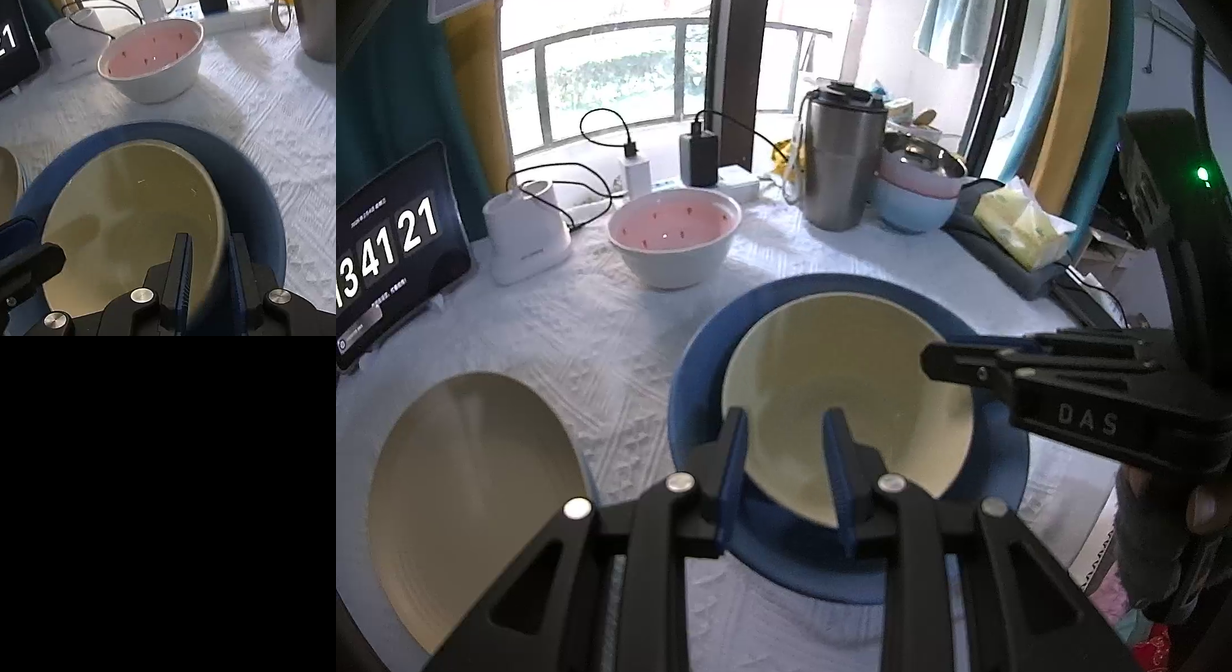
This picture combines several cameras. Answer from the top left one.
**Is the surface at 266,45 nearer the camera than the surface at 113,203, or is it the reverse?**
The surface at 113,203 is closer to the camera.

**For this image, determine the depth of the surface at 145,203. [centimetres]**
Roughly 18.0 cm from the viewpoint.

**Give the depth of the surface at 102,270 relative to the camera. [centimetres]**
The camera is 17.6 cm from the surface at 102,270.

